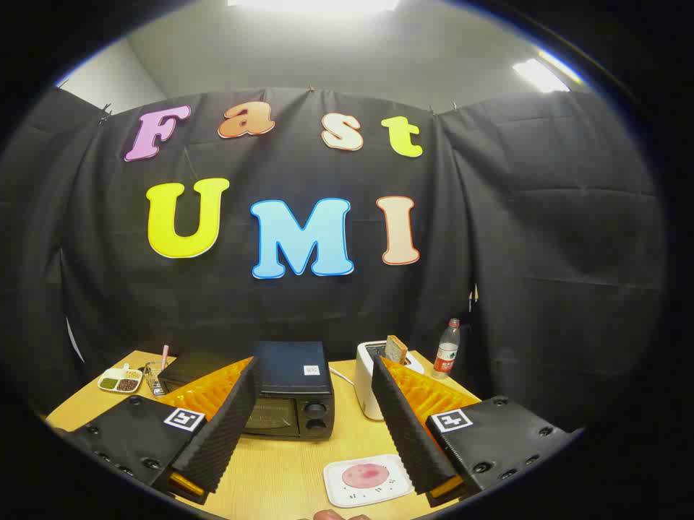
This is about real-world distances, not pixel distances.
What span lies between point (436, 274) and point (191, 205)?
3.270 ft

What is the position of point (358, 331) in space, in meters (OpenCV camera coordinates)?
(0.046, 0.307, 0.841)

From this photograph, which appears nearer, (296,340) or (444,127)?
(296,340)

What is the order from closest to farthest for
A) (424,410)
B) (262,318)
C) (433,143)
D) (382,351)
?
(424,410) → (382,351) → (262,318) → (433,143)

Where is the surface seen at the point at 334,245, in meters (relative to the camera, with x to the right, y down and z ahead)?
(-0.044, -0.060, 0.819)

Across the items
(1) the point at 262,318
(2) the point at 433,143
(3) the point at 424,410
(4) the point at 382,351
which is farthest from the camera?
(2) the point at 433,143

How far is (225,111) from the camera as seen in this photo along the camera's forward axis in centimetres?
69.0

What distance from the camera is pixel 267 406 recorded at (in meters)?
0.301

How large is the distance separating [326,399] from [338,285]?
0.531 m

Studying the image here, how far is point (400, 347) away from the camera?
489mm

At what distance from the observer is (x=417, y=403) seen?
82 mm

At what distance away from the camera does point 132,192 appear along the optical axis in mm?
575

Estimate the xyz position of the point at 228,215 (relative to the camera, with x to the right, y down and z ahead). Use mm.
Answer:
(-401, -178, 712)

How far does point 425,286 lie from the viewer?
0.925 metres

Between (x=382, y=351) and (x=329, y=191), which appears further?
(x=329, y=191)

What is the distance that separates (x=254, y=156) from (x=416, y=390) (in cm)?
90.6

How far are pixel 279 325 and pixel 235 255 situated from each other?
12.48 inches

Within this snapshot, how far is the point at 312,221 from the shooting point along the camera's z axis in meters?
0.798

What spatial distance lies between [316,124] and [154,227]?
31.12 inches

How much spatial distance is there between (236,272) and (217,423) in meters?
0.738

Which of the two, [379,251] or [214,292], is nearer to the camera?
[214,292]

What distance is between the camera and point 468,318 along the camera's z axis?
3.151 feet

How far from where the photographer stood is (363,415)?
456 mm
